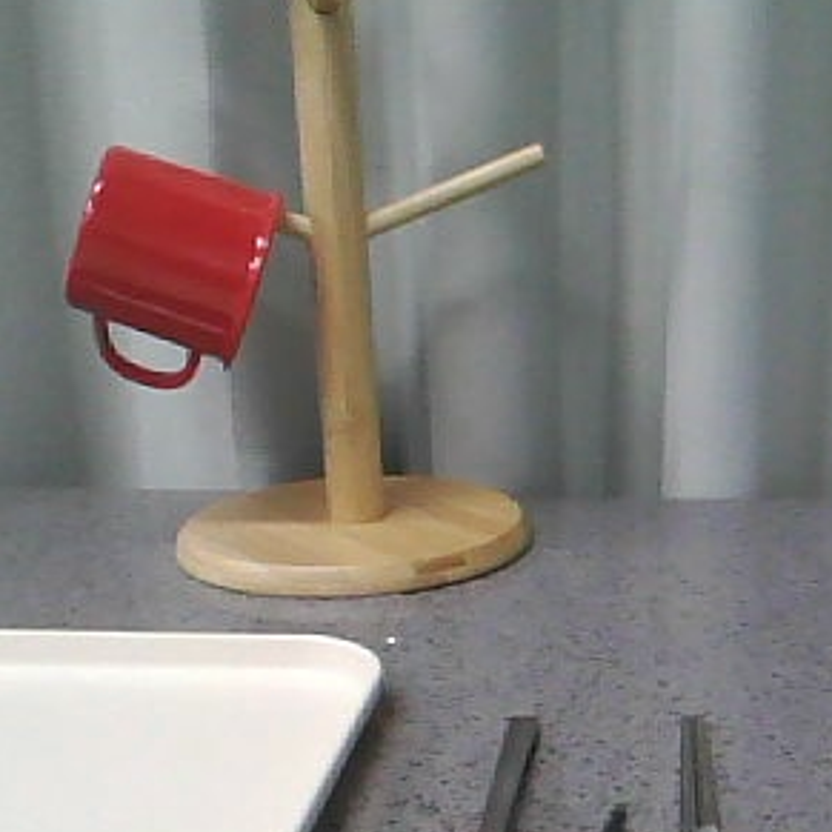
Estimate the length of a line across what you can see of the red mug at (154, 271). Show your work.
Real size ≈ 6.7 cm
Edge pixels: (75, 246), (252, 302)
Apparent size = sqrt((252 - 75)^2 + (302 - 246)^2) = 186 px
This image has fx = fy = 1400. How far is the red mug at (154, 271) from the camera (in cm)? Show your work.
Distance = focal length * real size / apparent size = 1400 * 6.7 / 186 = 50.4 cm
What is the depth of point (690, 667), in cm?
47.9
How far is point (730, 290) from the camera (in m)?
0.644
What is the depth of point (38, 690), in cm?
45.7
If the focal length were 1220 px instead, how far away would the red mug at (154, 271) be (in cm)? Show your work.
Distance = focal length * real size / apparent size = 1220 * 6.7 / 186 = 43.9 cm
